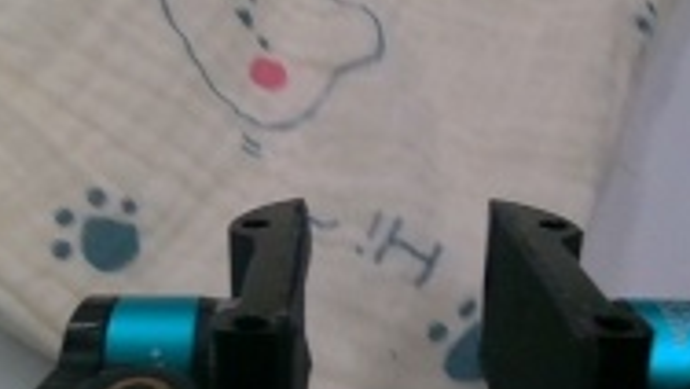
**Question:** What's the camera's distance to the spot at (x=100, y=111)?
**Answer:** The depth of the spot at (x=100, y=111) is 14.8 cm.

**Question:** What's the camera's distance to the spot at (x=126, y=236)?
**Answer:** The depth of the spot at (x=126, y=236) is 12.9 cm.

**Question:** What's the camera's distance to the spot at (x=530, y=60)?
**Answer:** The depth of the spot at (x=530, y=60) is 17.9 cm.

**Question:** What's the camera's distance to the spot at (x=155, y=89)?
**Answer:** The depth of the spot at (x=155, y=89) is 15.9 cm.

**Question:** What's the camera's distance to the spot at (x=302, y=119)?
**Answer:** The depth of the spot at (x=302, y=119) is 16.4 cm.

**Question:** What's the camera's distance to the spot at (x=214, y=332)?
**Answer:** The depth of the spot at (x=214, y=332) is 7.3 cm.

